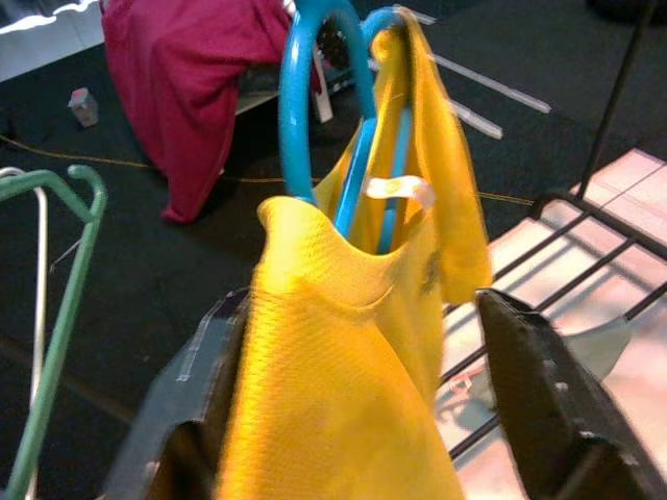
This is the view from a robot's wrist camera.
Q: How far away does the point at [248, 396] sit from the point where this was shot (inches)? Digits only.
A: 2.7
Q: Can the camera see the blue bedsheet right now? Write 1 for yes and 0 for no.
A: 0
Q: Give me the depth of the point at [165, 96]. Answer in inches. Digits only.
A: 45.6
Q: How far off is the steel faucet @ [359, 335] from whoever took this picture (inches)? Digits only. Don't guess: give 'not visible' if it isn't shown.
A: not visible
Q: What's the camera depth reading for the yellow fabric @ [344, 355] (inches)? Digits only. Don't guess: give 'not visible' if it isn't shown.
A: 3.2
